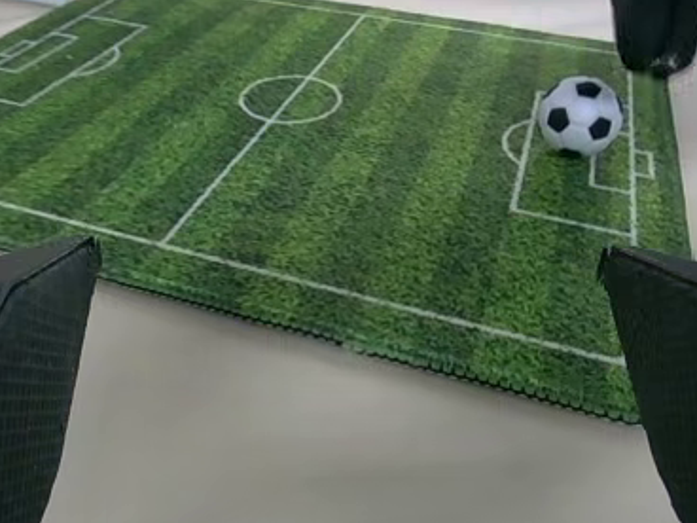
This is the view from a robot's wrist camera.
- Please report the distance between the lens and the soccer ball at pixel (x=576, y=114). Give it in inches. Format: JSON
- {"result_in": 8.0}
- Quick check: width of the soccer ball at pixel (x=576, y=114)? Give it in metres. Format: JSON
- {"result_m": 0.023}
